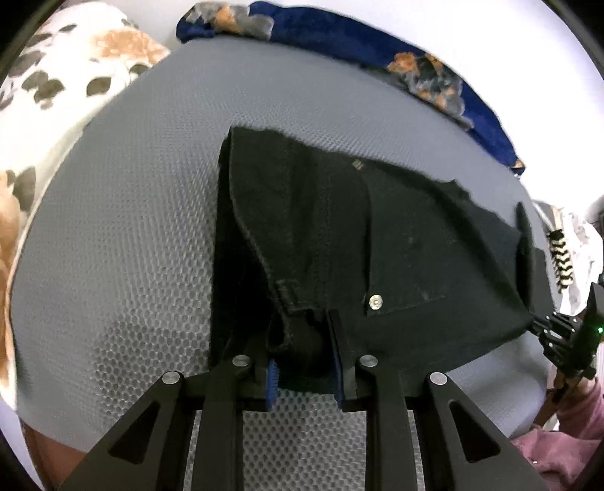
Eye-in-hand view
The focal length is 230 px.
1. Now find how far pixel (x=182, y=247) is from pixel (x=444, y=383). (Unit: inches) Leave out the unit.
7.3
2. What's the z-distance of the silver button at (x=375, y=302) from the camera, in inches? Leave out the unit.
7.0
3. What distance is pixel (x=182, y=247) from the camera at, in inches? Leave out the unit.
6.5
